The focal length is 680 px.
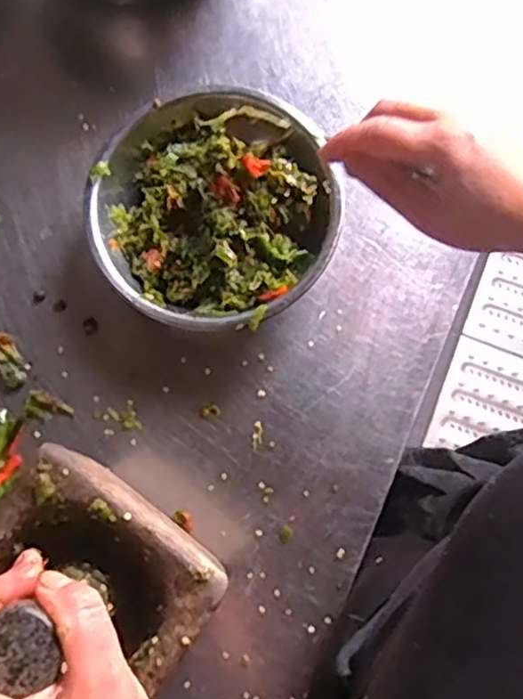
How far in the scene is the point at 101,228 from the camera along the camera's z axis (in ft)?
1.655

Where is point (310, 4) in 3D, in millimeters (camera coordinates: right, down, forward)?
(43, -300, 588)

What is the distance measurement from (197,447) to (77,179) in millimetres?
243

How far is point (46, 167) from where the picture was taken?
564 mm

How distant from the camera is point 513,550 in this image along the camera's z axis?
0.221m

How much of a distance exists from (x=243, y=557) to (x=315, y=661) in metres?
0.088

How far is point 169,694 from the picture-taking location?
1.573 feet

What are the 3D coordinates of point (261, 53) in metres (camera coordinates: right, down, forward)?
(0.001, -0.253, 0.580)

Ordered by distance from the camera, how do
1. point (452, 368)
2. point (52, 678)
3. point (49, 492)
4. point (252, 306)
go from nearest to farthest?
point (52, 678) < point (49, 492) < point (252, 306) < point (452, 368)

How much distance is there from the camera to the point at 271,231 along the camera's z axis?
1.662ft

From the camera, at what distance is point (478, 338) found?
4.460ft

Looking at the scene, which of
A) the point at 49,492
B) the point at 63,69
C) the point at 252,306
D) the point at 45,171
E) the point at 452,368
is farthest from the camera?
the point at 452,368

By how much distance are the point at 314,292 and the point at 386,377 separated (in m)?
0.087

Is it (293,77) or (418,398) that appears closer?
(418,398)

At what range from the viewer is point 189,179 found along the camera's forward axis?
499 millimetres

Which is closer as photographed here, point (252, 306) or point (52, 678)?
point (52, 678)

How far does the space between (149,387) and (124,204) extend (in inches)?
5.73

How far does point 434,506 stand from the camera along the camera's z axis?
445mm

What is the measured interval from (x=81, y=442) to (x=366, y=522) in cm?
22.3

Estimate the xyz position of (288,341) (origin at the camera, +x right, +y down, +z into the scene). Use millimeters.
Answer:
(21, -6, 527)

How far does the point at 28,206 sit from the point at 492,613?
1.568 ft

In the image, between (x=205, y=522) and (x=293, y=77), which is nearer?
(x=205, y=522)

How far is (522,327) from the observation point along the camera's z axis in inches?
53.42
